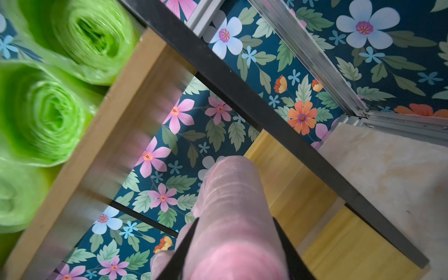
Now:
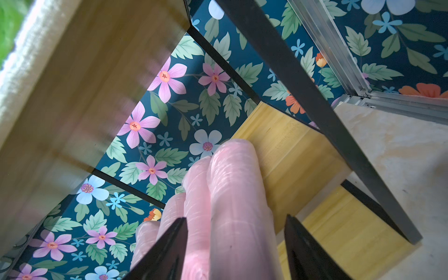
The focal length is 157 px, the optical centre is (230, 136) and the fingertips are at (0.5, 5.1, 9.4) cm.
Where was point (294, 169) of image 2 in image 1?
[296, 199]
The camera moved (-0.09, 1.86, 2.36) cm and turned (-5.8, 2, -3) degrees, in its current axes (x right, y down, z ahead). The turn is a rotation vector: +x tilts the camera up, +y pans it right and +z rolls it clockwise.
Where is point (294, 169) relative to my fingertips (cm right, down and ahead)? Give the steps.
Same point in image 1: (296, 199)
Lens distortion: small, but non-square pixels can throw off triangulation
Depth ≈ 14.7 cm
Right of the camera ≈ 6.0 cm
Down from the camera ≈ 2.9 cm
From the fingertips = (right, down, depth) - fingertips = (6.0, 2.9, 14.7) - (0.5, 5.1, 9.4) = (5.5, -2.2, 5.3) cm
Between the fingers? no
